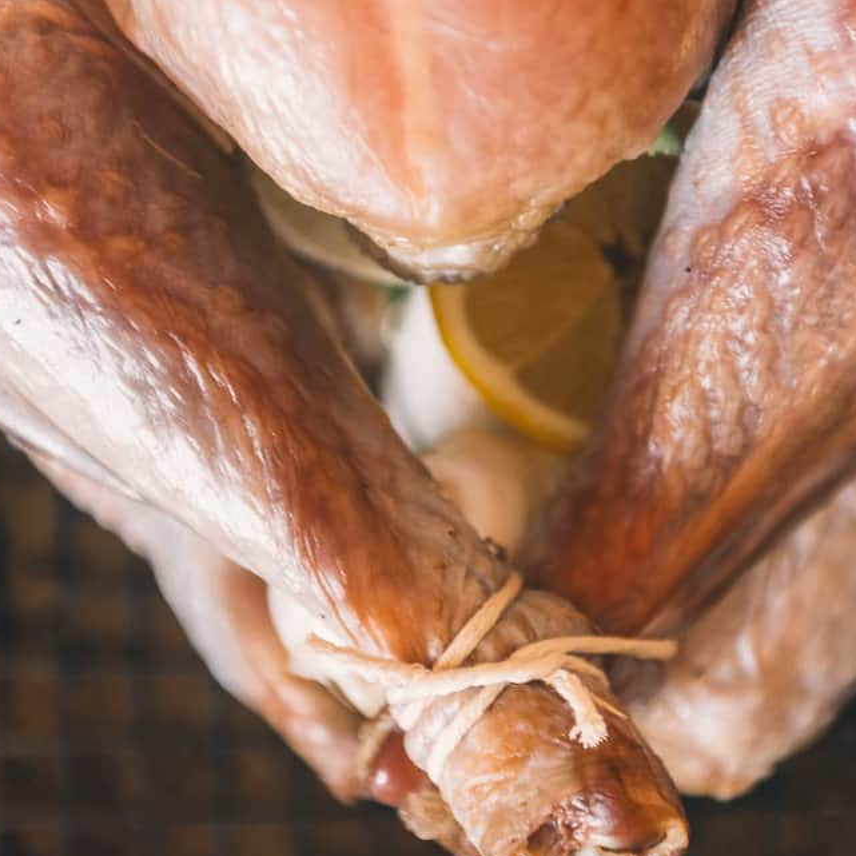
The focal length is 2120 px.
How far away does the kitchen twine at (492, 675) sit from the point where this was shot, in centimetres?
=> 38.5 centimetres.
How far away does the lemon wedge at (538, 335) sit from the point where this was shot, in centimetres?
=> 46.2 centimetres.
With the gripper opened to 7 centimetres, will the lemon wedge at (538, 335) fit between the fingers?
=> Yes.
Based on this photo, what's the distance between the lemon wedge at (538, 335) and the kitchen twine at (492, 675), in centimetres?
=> 10.1 centimetres.
